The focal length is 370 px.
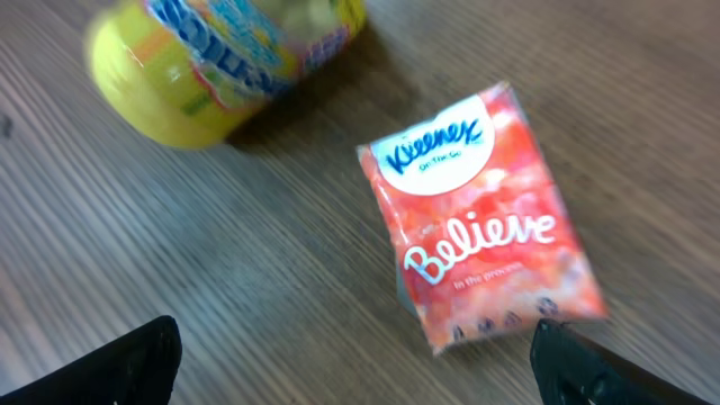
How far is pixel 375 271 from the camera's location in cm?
14.5

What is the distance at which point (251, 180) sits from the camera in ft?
0.539

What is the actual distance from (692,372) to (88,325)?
25.3 centimetres

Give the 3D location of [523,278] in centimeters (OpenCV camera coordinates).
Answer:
(4.6, 2.1, 10.1)

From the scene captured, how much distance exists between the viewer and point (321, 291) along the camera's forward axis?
15.1 centimetres

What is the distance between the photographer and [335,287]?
149 millimetres

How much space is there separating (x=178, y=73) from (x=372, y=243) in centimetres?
9.2

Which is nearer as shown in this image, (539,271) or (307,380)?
(539,271)

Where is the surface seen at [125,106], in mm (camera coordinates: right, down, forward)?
(-81, -33, 127)

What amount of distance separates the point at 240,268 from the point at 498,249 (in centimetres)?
11.1

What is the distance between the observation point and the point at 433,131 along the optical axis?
111 mm

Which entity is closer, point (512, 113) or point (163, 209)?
point (512, 113)

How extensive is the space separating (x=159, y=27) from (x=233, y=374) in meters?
0.139

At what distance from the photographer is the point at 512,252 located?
102mm

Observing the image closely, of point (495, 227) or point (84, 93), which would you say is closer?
point (495, 227)

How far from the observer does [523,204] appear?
10.3cm

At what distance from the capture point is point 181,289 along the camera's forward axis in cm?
17.0

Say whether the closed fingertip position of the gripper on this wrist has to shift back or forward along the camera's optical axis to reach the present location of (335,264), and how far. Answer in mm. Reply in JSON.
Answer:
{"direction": "forward", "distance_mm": 55}

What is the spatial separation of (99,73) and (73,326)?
13.8cm

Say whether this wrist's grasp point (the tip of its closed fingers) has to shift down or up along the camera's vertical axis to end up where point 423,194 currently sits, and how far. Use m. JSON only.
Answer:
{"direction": "up", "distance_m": 0.037}

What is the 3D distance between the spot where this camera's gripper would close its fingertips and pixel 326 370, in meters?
0.064

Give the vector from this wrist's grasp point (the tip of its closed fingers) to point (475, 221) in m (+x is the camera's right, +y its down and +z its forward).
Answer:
(0.034, -0.029, 0.010)

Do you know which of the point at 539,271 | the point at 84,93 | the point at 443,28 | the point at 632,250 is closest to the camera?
the point at 539,271

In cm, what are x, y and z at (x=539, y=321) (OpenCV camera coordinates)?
(4.7, 3.1, 9.3)

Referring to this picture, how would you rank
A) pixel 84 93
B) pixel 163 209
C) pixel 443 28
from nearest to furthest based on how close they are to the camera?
pixel 443 28 → pixel 163 209 → pixel 84 93

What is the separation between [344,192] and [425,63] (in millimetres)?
61

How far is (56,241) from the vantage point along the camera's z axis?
0.643 feet
